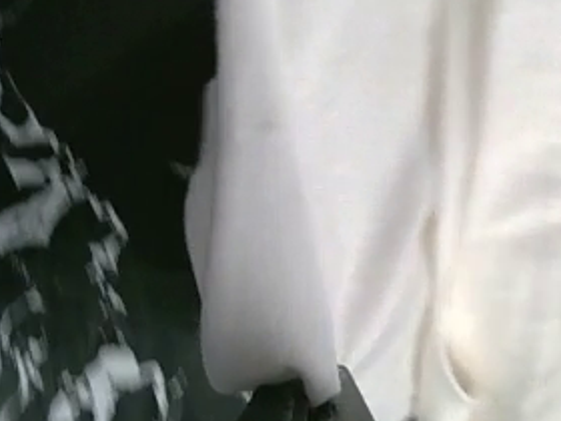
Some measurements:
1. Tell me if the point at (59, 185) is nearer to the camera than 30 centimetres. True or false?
True
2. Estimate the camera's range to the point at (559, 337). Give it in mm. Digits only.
204
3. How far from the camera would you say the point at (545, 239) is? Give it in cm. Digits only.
19.9
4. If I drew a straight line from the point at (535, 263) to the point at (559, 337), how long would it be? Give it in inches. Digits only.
0.9
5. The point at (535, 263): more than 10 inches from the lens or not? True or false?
False
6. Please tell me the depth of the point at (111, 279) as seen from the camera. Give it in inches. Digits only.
6.9
